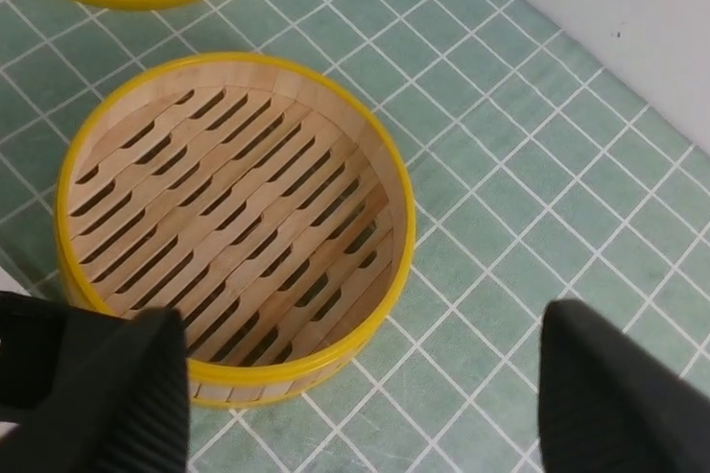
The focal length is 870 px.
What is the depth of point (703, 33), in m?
0.67
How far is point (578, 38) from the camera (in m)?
0.76
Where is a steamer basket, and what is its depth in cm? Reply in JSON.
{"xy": [237, 202], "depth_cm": 58.2}
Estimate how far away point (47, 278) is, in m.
0.56
